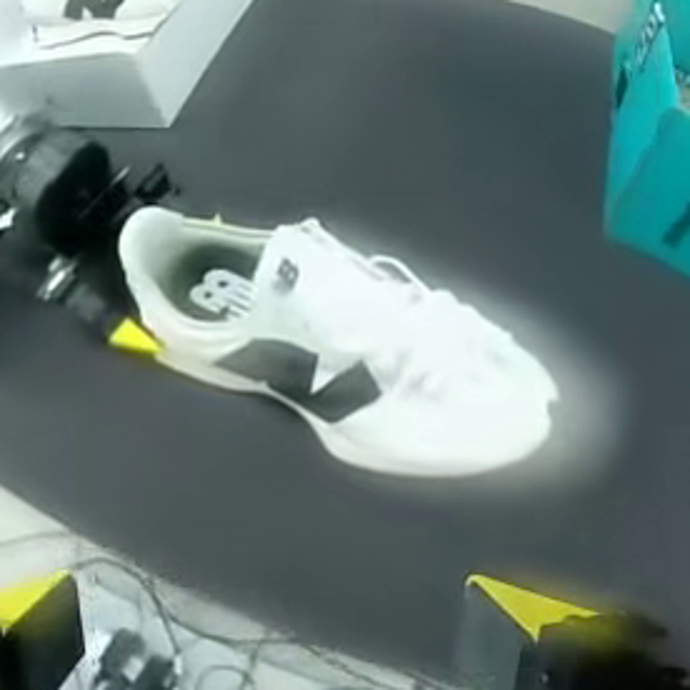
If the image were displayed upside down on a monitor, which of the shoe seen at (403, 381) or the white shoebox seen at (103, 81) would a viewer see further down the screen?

the white shoebox

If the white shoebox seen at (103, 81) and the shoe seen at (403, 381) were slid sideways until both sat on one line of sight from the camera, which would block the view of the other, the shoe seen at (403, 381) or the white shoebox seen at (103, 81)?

the shoe

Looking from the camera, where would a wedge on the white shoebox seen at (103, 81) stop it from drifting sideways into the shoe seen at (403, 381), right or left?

right

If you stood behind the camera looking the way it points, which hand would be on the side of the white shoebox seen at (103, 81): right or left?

left

